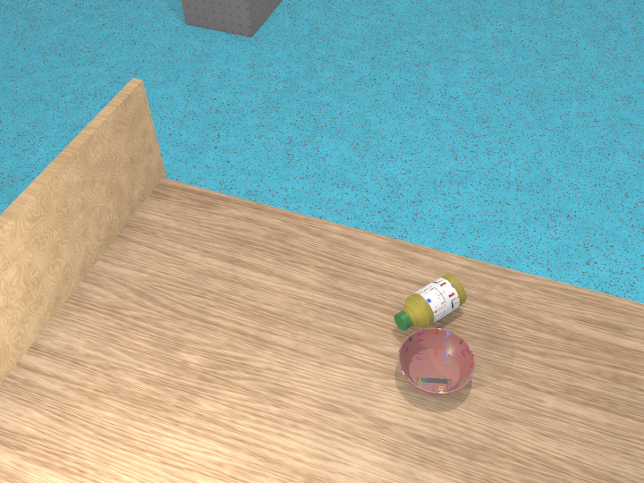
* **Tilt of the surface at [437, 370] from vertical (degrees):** 90 deg
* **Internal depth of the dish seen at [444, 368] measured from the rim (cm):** 3cm
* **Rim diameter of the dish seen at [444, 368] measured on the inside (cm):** 11cm
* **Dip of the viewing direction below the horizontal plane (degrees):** 48 deg
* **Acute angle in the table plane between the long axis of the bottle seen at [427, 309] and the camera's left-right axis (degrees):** 35 deg
